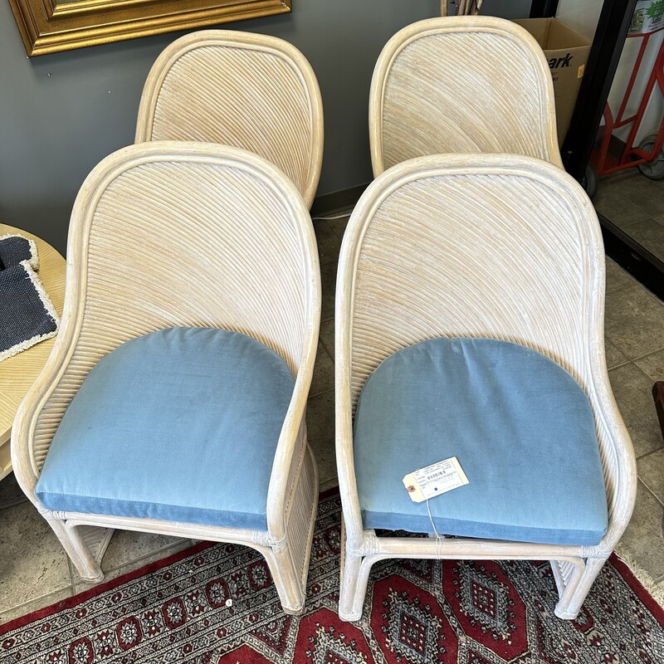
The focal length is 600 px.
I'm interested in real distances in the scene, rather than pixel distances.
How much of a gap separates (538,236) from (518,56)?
70 centimetres

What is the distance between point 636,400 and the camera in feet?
5.78

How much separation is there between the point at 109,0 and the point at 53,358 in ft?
3.41

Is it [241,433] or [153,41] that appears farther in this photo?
[153,41]

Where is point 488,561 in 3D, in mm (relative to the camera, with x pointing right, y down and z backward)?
(375, 550, -1444)

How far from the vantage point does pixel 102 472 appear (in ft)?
3.76

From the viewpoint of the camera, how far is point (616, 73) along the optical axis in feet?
6.88

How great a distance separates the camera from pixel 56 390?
1260 mm

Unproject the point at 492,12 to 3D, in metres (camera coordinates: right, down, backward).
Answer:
(0.60, -1.19, -2.24)

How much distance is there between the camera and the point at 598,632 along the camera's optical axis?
4.30ft

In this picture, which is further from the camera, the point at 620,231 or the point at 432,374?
the point at 620,231

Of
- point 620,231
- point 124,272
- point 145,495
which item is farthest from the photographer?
point 620,231

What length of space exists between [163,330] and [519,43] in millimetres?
1203

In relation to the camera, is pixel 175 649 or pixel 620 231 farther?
pixel 620 231

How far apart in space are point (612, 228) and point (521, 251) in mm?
1223

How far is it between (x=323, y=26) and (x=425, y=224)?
1.10 m

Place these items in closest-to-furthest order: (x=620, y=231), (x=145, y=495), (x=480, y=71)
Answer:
(x=145, y=495) → (x=480, y=71) → (x=620, y=231)

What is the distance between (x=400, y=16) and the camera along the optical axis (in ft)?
6.73

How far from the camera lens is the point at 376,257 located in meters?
1.22

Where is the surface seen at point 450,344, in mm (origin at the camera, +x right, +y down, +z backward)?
(263, 29, -1341)

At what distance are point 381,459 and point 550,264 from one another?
519 mm

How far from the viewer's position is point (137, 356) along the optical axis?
1.33 m

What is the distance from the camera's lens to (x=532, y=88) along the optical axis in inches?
64.6
